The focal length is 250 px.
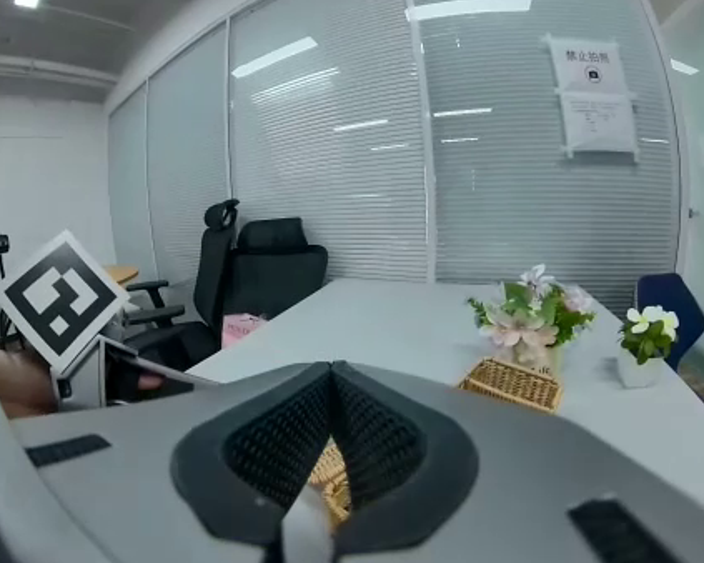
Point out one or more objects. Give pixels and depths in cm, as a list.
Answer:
- box (511, 385): 34.7 cm

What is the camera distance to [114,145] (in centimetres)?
182.4

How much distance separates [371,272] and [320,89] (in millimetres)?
891

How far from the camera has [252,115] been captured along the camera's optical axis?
111.6 centimetres

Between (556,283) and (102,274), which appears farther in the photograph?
(556,283)

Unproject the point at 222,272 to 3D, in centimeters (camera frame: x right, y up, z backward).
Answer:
(-59.6, 3.0, -107.0)

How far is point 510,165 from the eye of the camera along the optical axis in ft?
2.637

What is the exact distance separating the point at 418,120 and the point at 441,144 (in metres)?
0.133

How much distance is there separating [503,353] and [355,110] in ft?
3.406

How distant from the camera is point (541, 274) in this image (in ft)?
1.338

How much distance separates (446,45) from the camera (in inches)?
28.62

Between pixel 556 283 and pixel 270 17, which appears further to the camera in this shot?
pixel 270 17

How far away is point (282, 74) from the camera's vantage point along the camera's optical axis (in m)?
0.989

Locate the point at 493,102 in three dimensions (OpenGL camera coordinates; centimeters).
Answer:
(56.0, 65.8, -75.0)

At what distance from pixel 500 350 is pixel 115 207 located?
3.419m

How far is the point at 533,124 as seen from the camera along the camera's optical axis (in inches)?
28.46

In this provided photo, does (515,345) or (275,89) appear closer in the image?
(515,345)

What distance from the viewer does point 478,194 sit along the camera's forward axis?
0.879m
